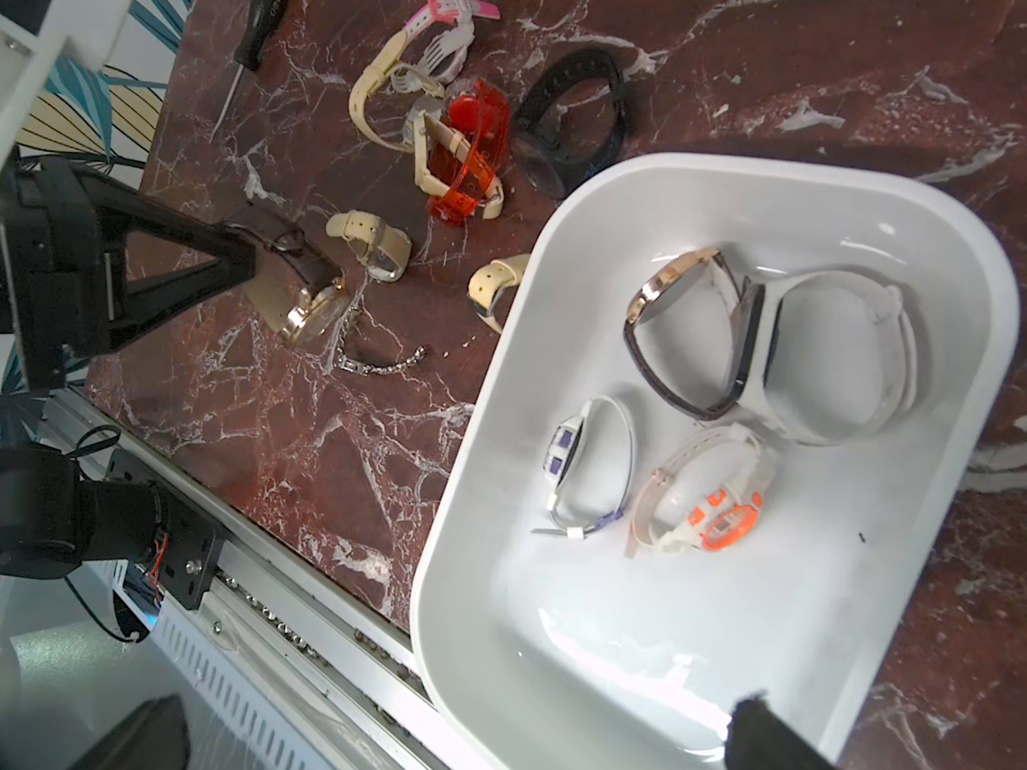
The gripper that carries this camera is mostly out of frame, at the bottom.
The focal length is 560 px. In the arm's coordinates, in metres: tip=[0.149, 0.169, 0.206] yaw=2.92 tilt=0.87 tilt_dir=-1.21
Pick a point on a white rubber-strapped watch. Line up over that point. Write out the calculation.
White rubber-strapped watch: at (725, 512)
Spot straight below the gripper: (684, 617)
Offset right in the image ≈ 0.025 m
Offset up in the image ≈ 0.042 m
Image right, in the arm's axes = (cos(yaw), sin(yaw)) = (cos(2.92), sin(2.92)) = (-0.976, 0.220)
Image up, in the arm's axes = (-sin(yaw), cos(yaw)) = (-0.220, -0.976)
Move = offset right × image right + offset up × image up = 0.025 × (-0.976, 0.220) + 0.042 × (-0.220, -0.976) = (-0.034, -0.035) m
Target = tip + move = (0.149, 0.169) + (-0.034, -0.035) = (0.115, 0.134) m
Distance to move = √((-0.034)² + (-0.035)²) = 0.049 m
Lined up already (within 0.02 m)? 0.049 ≥ 0.02, so no
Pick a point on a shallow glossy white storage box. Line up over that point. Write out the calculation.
Shallow glossy white storage box: at (593, 657)
Spot straight below the gripper: (684, 617)
Offset right in the image ≈ -0.044 m
Offset up in the image ≈ -0.020 m
Image right, in the arm's axes = (cos(yaw), sin(yaw)) = (cos(2.92), sin(2.92)) = (-0.976, 0.220)
Image up, in the arm's axes = (-sin(yaw), cos(yaw)) = (-0.220, -0.976)
Move = offset right × image right + offset up × image up = -0.044 × (-0.976, 0.220) + (-0.020) × (-0.220, -0.976) = (0.047, 0.010) m
Target = tip + move = (0.149, 0.169) + (0.047, 0.010) = (0.196, 0.179) m
Distance to move = √(0.047² + 0.010²) = 0.048 m
Lined up already (within 0.02 m)? 0.048 ≥ 0.02, so no
